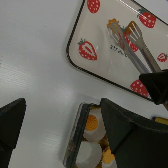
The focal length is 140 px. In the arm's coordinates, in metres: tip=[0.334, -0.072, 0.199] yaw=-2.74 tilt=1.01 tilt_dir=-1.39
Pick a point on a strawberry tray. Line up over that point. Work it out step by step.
Strawberry tray: pixel (95, 28)
Going straight down, the gripper lands at: (39, 99)
Error right in the image: about 0.147 m
Error up in the image: about 0.194 m
Image right, in the arm's axes = (cos(yaw), sin(yaw)) = (cos(-2.74), sin(-2.74)) = (-0.920, -0.391)
Image up, in the arm's axes = (-sin(yaw), cos(yaw)) = (0.391, -0.920)
Move = error right * image right + error up * image up = 0.147 * (-0.920, -0.391) + 0.194 * (0.391, -0.920) = (-0.059, -0.236) m
Target = tip + move = (0.334, -0.072) + (-0.059, -0.236) = (0.275, -0.308) m
Distance to move = sqrt((-0.059)^2 + (-0.236)^2) = 0.243 m
Lined up before moving (within 0.02 m)? 0.243 >= 0.02, so no
